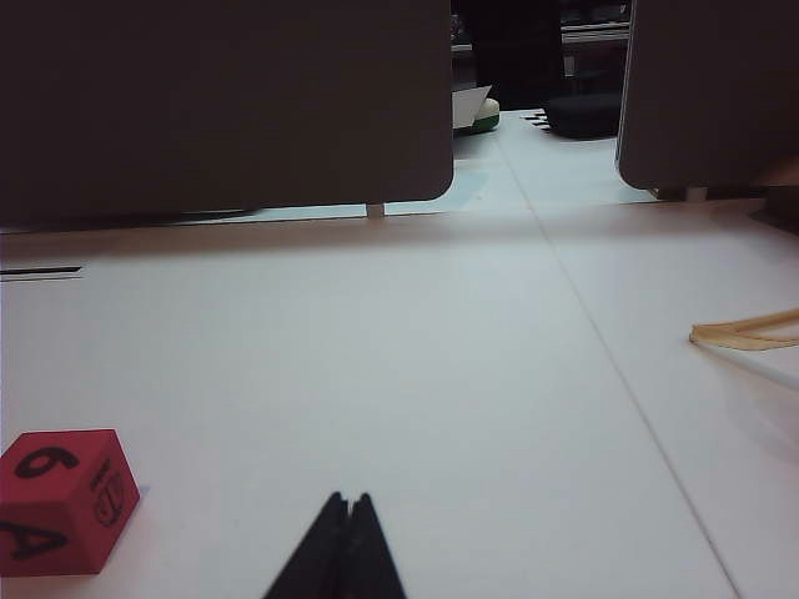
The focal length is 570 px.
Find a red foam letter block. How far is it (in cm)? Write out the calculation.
Position in the image: (68, 487)
Edge pixels: (69, 431), (69, 573)
Span in the image = 573 - 431 = 142 px
Physical span ≈ 6.9 cm
Depth = focal length × physical span / span in the image = 570 × 6.9 / 142 = 27.7 cm
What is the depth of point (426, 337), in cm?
46.5
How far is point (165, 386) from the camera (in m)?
0.425
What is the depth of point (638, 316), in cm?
47.7
